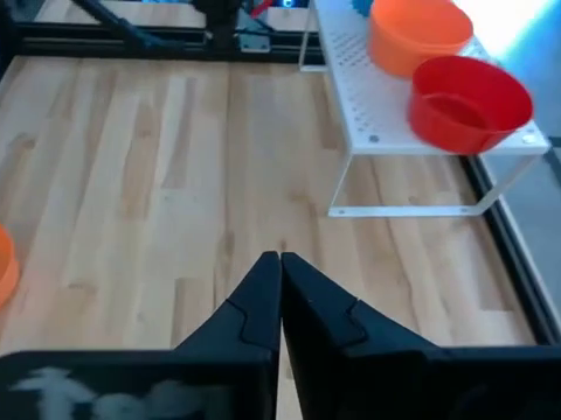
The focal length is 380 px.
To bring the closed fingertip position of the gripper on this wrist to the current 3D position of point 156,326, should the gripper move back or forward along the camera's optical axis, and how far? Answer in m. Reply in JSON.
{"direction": "forward", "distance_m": 0.293}

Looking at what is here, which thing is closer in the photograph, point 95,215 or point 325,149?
point 95,215

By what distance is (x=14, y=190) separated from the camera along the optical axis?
472mm

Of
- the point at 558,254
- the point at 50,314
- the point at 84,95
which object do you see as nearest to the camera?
the point at 50,314

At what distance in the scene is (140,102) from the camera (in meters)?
0.590

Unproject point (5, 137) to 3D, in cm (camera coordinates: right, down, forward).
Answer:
(-39.9, -10.6, 51.9)

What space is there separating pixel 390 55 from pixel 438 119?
126mm

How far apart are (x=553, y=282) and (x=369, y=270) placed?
1.368 metres

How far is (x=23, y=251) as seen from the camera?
0.429 m

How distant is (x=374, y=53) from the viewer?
468 millimetres

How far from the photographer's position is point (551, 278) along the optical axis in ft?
4.904

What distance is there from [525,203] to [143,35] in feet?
5.488

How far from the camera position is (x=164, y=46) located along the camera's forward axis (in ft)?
2.094

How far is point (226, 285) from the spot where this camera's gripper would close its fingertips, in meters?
0.343

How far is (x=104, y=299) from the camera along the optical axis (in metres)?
0.412

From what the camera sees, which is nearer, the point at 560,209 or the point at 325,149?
the point at 325,149

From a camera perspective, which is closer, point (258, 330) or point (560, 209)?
point (258, 330)

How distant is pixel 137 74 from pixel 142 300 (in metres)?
0.402

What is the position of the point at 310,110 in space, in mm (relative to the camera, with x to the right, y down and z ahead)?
(47, -161, 620)

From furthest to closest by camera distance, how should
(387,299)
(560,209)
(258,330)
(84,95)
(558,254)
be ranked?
(560,209)
(558,254)
(84,95)
(387,299)
(258,330)

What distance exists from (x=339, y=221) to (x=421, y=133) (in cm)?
15.8

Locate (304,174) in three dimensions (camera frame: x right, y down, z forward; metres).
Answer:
(0.033, -0.051, 0.545)

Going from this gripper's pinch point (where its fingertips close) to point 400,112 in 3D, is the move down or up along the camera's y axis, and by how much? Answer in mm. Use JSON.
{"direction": "up", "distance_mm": 126}

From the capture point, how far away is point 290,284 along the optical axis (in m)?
0.089

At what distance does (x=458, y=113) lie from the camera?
437mm

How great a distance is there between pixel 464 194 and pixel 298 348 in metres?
0.537

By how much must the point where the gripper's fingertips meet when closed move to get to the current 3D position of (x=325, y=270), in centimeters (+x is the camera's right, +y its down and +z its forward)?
(5.1, 5.4, 35.6)
